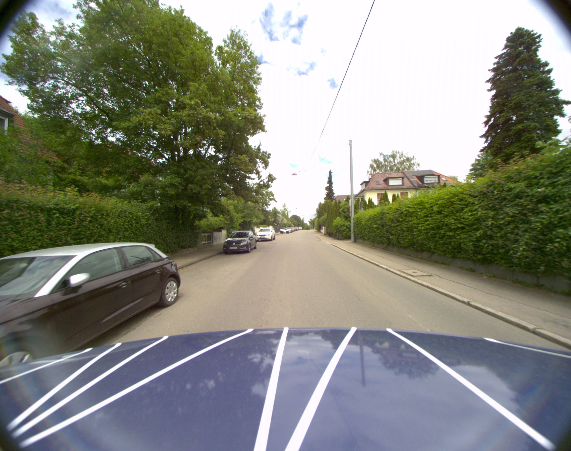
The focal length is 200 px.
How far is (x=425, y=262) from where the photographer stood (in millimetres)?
8130

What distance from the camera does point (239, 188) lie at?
12503 mm

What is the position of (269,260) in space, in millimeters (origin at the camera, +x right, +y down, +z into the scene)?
(-908, 1680, 10354)

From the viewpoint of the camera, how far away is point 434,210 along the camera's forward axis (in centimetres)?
733

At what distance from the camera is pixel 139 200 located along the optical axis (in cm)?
1013

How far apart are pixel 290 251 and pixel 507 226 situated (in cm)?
1039

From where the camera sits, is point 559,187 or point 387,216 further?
point 387,216

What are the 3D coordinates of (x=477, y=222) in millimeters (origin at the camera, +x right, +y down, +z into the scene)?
(5142, -136, 5397)

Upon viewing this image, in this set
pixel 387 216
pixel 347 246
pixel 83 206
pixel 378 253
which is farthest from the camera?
pixel 347 246

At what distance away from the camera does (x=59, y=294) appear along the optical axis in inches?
89.3

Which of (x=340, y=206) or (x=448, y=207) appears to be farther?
(x=340, y=206)

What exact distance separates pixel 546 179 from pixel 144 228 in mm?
12223

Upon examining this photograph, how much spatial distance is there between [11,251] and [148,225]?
4.36m

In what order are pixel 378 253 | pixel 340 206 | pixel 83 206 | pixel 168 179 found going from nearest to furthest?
pixel 83 206 < pixel 168 179 < pixel 378 253 < pixel 340 206

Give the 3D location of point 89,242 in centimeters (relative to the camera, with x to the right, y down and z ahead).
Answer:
(-599, 44, 609)

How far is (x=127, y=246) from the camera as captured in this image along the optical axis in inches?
300

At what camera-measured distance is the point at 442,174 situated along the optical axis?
118ft

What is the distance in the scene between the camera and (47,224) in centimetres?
508

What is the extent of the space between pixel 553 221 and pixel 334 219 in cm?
2171

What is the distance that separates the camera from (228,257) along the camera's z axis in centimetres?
1172

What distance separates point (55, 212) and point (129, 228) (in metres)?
2.59

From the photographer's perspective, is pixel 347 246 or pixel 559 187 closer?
pixel 559 187

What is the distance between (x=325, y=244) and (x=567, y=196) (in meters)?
15.8
